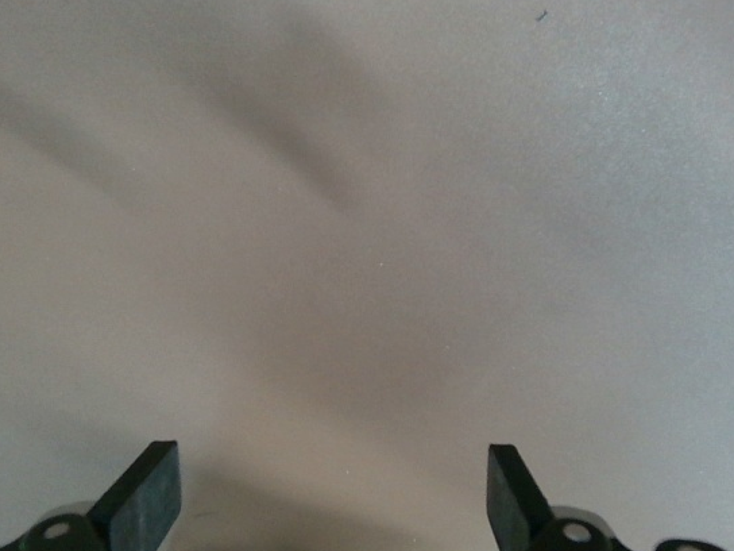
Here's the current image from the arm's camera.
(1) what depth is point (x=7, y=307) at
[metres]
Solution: Approximately 0.274 m.
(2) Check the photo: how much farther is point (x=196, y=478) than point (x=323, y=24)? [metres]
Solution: By about 0.167 m.
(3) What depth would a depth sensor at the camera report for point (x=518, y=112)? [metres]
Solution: Around 0.205 m.
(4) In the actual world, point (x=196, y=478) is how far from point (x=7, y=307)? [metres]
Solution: About 0.165 m.
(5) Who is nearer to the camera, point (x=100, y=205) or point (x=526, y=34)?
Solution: Point (x=526, y=34) is nearer.
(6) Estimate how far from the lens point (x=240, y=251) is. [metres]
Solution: It's 0.248 m away.
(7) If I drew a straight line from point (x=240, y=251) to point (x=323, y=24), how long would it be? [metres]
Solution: approx 0.108 m
